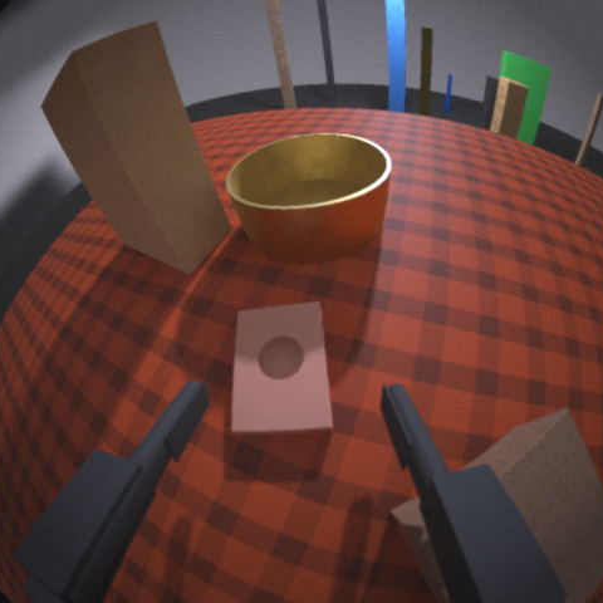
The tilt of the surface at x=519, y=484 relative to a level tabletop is 0°.
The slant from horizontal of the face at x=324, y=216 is 89°.
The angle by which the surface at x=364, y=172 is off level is 87°.
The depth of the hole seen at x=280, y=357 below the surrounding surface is 0.009 meters.
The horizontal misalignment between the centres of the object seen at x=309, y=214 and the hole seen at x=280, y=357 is 0.145 meters.
